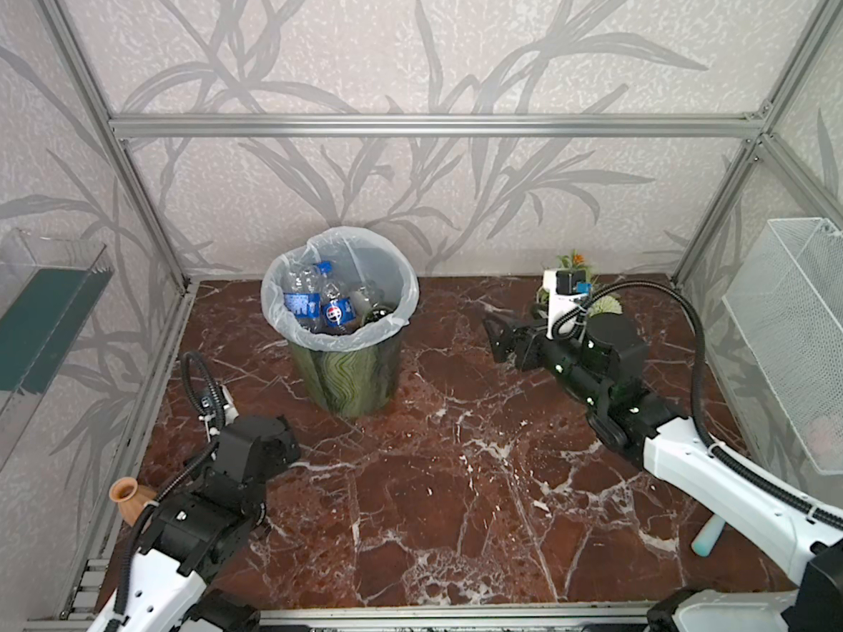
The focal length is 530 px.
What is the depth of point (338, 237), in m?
0.925
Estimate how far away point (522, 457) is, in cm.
94.7
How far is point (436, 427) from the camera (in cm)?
98.9
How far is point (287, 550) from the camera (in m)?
0.848
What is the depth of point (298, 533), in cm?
86.3
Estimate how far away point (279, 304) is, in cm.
84.4
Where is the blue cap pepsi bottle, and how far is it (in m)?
(338, 312), 0.917 m
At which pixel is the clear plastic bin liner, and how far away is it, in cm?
(357, 255), 94.6 cm
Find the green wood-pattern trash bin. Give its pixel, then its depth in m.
(356, 383), 0.904 m
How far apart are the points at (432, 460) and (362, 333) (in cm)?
29.9
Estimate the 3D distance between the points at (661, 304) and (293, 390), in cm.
83.1
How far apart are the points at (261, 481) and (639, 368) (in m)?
0.446
